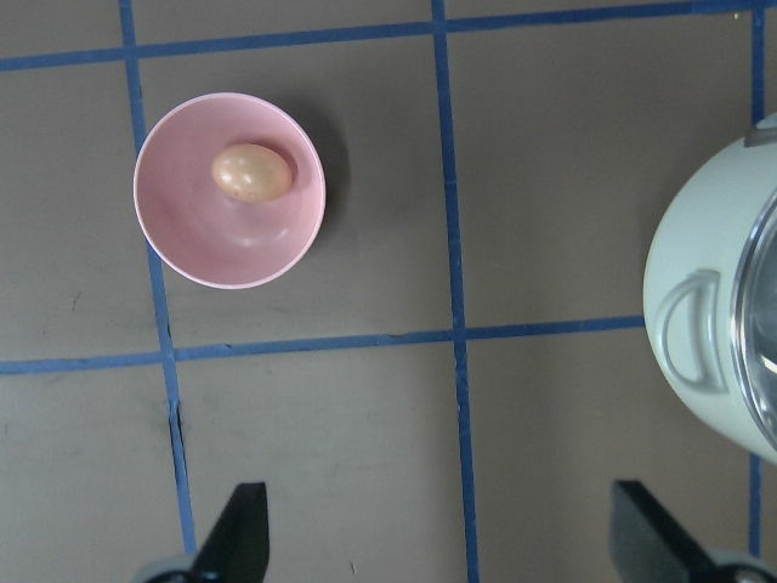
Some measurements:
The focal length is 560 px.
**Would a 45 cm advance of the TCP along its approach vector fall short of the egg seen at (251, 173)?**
no

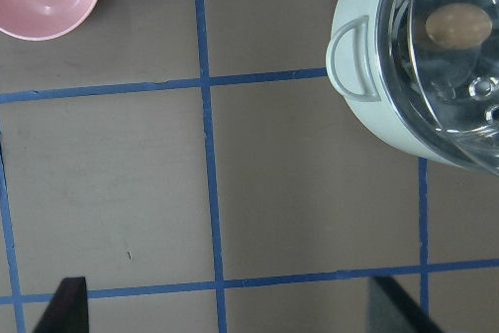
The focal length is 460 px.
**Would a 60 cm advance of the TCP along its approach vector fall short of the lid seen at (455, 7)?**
no

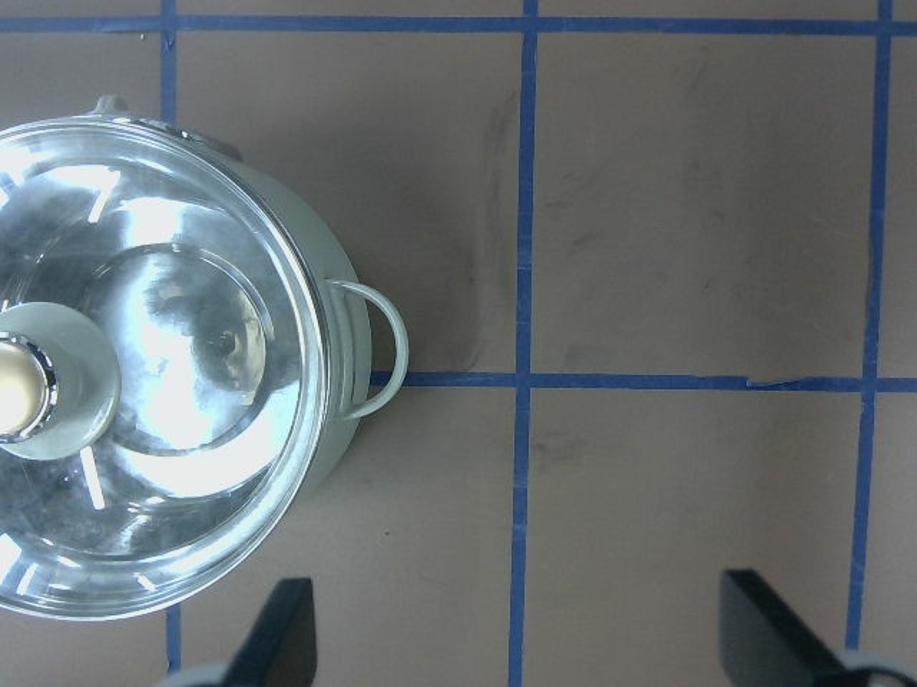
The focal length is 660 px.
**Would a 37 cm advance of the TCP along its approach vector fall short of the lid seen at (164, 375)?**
no

